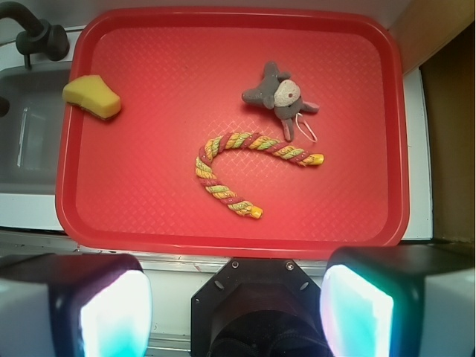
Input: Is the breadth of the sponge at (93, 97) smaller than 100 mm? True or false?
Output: true
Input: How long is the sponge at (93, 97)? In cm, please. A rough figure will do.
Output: 8 cm
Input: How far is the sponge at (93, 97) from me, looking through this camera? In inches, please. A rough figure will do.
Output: 12 in
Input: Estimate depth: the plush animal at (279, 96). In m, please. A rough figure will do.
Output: 0.31 m
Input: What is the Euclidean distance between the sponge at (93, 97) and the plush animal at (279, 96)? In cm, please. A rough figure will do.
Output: 24 cm
